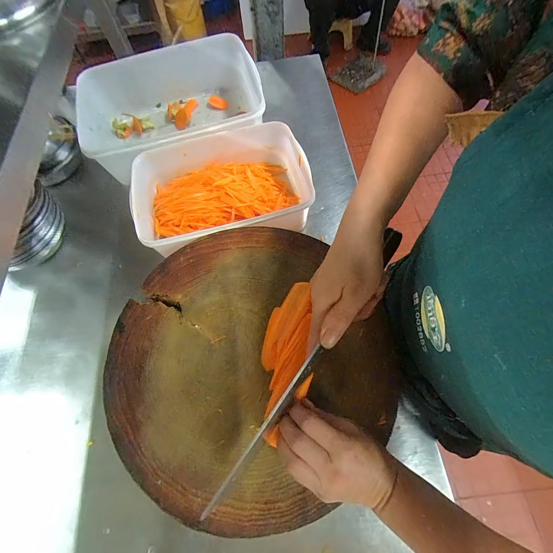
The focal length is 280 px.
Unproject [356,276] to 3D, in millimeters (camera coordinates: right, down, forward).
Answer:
(73, 0, 251)

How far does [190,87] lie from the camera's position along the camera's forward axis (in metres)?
0.687

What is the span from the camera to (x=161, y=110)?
703mm

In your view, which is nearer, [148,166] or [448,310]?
[448,310]

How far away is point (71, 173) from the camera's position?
25.13 inches

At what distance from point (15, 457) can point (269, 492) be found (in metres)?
0.456

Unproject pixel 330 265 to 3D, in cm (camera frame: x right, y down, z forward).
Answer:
(5.2, -1.0, 26.2)

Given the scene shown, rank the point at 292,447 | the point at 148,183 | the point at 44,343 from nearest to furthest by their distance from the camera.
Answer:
the point at 292,447, the point at 44,343, the point at 148,183

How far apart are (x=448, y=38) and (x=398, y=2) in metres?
2.252

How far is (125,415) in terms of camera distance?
36.5cm

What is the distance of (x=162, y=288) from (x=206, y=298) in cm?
7.3

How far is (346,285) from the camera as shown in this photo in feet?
0.825

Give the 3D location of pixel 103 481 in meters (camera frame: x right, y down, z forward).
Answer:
(-0.263, 0.311, 0.416)

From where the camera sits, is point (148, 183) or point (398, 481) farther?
point (148, 183)

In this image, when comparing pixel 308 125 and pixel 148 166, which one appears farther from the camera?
pixel 308 125

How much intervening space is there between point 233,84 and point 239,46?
0.080 m

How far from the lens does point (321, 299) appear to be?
0.272 metres

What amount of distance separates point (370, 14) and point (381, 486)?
2.594 meters

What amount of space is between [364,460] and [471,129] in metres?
0.310

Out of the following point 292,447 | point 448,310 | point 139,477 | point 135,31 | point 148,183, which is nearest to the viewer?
point 448,310

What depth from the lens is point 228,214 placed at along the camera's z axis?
1.733 feet

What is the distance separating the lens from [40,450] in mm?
446

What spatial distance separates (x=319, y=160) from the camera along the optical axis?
647 mm
